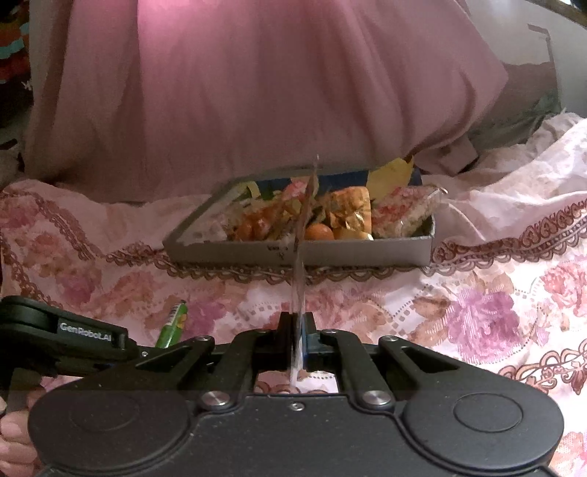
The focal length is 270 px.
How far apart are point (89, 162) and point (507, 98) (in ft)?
4.302

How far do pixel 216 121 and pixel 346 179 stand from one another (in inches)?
14.78

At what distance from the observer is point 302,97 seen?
0.543 metres

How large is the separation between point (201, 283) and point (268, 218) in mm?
121

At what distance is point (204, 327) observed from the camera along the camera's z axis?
0.268 metres

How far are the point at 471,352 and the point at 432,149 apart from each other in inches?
17.66

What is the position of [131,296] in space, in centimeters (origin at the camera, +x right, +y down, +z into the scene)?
(-23.0, 6.1, 32.9)

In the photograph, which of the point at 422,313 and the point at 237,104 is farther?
the point at 237,104

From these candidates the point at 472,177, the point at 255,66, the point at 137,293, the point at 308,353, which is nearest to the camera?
the point at 308,353

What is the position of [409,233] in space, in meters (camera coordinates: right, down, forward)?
(0.122, -0.021, 0.280)

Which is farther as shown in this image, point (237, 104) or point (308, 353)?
point (237, 104)

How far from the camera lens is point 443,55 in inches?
14.22

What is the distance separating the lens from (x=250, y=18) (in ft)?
1.566

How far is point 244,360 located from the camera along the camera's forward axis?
7.7 centimetres

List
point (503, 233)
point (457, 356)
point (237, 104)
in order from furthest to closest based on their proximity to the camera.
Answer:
1. point (237, 104)
2. point (503, 233)
3. point (457, 356)

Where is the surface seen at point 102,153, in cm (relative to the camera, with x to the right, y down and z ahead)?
(-65.4, -33.3, 70.6)

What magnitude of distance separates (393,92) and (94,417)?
1.891ft

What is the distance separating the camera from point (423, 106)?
0.432 meters

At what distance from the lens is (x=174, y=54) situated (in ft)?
1.640

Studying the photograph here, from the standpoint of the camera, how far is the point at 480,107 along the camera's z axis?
15.22 inches

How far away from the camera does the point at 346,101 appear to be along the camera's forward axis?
49.4 cm

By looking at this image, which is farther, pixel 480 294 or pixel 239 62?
pixel 239 62

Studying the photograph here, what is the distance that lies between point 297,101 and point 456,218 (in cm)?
44.4
